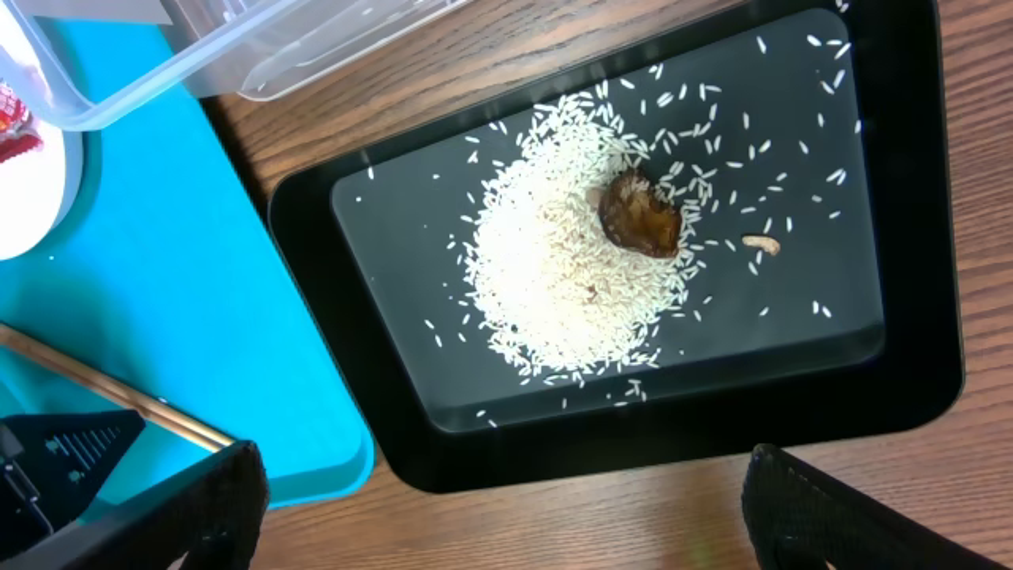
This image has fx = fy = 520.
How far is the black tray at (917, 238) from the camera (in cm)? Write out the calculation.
True size: about 27.8 cm
Edges: (300, 288), (949, 199)
Size in pixels = sqrt((949 - 300)^2 + (288 - 199)^2) = 655 px
Depth = focal length * true size / size in pixels = 520 * 27.8 / 655 = 22.1 cm
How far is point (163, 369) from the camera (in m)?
0.345
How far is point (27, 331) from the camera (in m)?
0.356
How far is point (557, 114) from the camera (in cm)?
23.4
